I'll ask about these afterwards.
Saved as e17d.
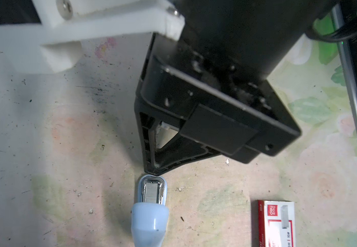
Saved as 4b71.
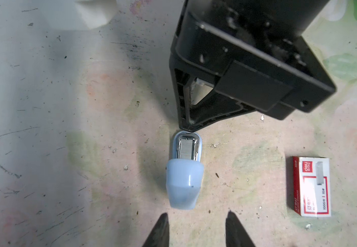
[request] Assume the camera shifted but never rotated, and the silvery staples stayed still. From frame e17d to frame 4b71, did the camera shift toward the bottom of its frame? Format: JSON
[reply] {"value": "yes"}
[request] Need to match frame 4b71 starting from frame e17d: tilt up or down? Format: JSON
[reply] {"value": "down"}
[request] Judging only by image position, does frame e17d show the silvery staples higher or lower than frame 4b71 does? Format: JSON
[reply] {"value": "lower"}
